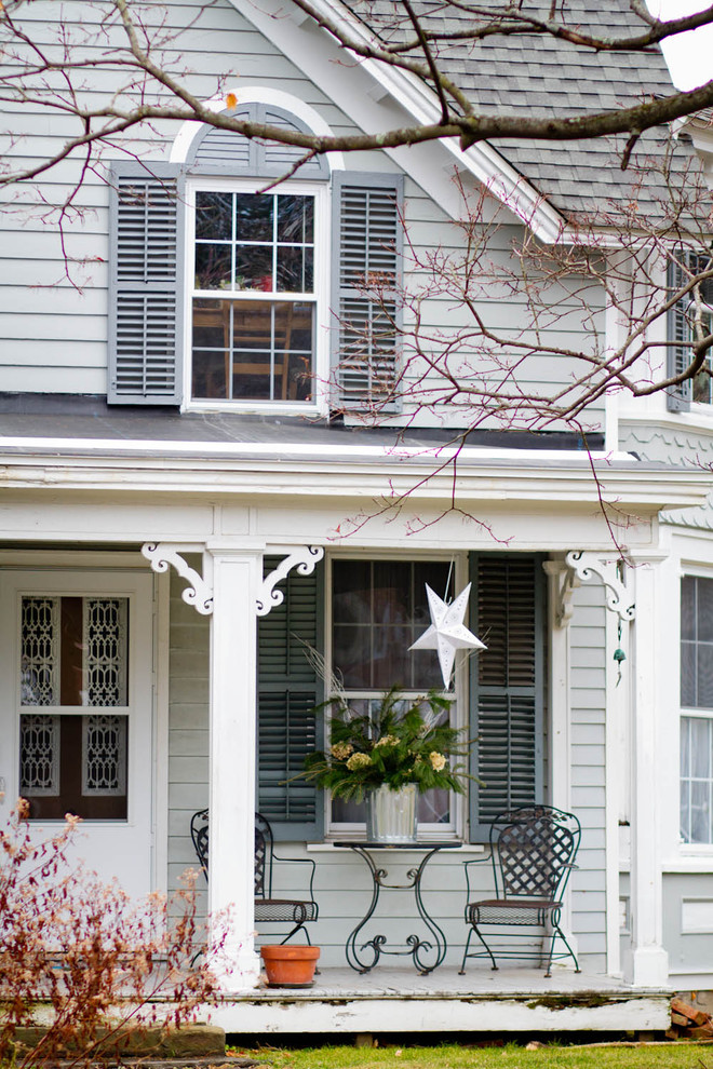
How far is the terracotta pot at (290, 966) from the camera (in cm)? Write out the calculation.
Endpoints: (260, 954), (320, 954)
Real size ≈ 33.4 cm
Size in the image = 320 - 260 = 60 px
Focal length ≈ 2670 px
Distance = focal length · real size / size in the image = 2670 · 33.4 / 60 = 1486.3 cm
